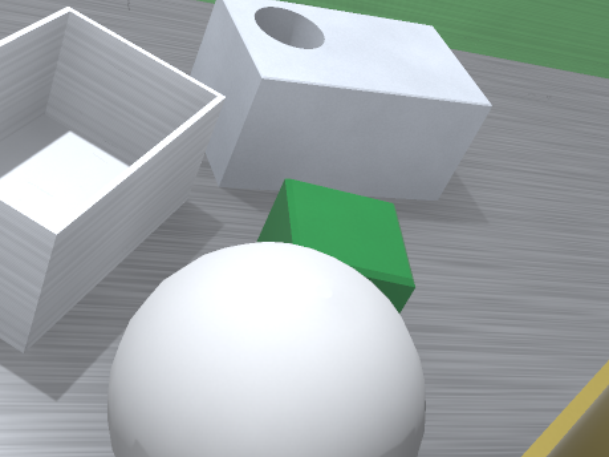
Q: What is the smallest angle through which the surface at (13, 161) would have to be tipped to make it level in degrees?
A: 0
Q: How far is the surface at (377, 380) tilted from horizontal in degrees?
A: 36
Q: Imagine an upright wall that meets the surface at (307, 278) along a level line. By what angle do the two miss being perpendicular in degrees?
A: 9
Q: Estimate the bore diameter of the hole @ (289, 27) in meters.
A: 0.025
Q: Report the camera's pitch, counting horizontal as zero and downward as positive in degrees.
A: 36
